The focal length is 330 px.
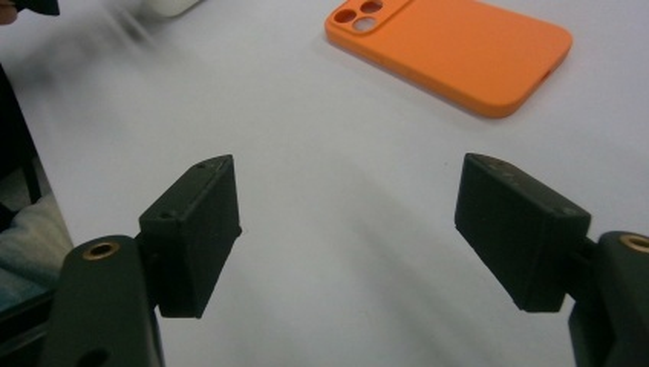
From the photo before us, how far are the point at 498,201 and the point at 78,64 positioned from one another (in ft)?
1.289

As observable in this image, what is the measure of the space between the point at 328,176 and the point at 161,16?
27.8 cm

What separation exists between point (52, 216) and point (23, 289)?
0.064 meters

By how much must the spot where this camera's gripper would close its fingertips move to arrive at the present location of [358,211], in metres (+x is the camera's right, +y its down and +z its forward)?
(0.009, 0.006, 0.057)

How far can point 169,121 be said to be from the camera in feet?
0.811

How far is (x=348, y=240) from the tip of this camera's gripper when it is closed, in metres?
0.054

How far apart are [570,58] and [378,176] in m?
0.129

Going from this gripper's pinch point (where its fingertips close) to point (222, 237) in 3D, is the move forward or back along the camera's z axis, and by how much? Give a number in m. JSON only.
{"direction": "back", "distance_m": 0.022}

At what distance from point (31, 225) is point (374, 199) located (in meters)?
0.303

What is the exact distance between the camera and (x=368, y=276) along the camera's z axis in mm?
151

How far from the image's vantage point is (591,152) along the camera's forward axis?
0.154m

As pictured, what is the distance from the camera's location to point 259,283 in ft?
0.533

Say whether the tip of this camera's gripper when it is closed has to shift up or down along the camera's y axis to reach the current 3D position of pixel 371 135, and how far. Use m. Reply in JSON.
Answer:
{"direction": "up", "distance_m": 0.037}

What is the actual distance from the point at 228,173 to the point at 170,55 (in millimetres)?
252

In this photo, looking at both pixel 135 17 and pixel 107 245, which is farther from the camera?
pixel 135 17

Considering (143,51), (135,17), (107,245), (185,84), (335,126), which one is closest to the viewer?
(107,245)

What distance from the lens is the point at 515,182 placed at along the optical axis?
8.2cm

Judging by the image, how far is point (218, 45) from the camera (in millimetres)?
284

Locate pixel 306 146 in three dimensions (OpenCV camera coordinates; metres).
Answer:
(-0.010, -0.023, 0.201)

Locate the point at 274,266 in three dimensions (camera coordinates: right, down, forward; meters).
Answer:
(-0.024, 0.041, 0.165)

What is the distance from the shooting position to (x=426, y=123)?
18.8cm

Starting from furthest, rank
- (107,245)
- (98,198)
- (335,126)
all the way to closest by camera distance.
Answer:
(98,198) > (335,126) > (107,245)

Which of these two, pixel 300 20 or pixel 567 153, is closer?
pixel 567 153

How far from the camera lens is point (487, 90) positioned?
0.178 metres

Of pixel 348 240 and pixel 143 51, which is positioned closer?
pixel 348 240

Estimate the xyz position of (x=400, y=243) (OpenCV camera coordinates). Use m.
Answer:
(0.036, 0.028, 0.155)

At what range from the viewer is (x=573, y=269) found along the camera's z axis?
71 millimetres
